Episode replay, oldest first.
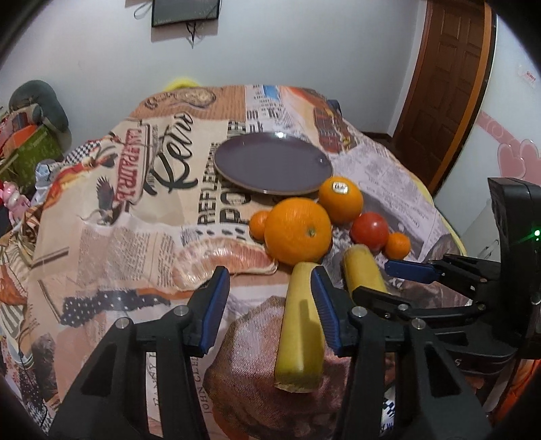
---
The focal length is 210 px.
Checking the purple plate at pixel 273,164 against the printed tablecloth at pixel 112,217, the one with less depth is the printed tablecloth.
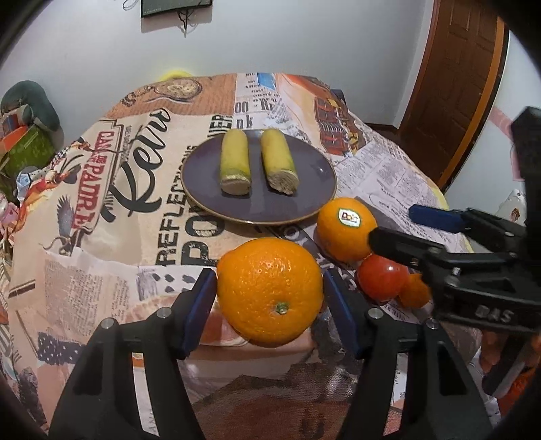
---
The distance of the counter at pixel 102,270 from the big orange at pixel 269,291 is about 174 millimeters.
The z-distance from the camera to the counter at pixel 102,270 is 151 millimeters.
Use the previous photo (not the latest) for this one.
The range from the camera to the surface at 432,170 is 1556 millimeters.
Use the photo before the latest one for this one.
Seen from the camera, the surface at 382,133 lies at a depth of 1999 millimeters.
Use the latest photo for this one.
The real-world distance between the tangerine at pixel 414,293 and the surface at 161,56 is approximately 1426 millimeters.
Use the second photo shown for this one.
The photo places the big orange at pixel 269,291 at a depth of 103 millimeters.
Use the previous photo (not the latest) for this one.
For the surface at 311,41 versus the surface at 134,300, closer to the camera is the surface at 134,300.
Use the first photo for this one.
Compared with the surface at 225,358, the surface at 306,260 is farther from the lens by 48 millimeters.
